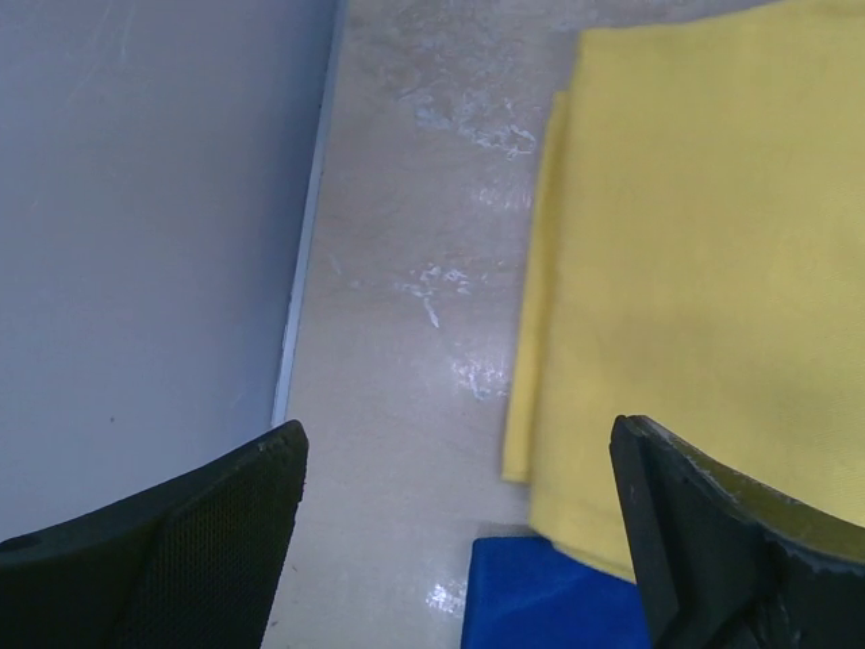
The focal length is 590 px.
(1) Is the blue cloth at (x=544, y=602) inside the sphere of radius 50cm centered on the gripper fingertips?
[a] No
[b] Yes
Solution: b
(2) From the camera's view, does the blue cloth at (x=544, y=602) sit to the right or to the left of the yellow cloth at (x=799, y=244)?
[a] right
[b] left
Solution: b
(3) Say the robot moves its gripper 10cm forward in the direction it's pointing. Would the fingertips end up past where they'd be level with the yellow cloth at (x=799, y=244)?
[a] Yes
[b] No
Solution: b
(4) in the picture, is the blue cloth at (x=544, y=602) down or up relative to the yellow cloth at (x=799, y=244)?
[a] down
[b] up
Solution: a
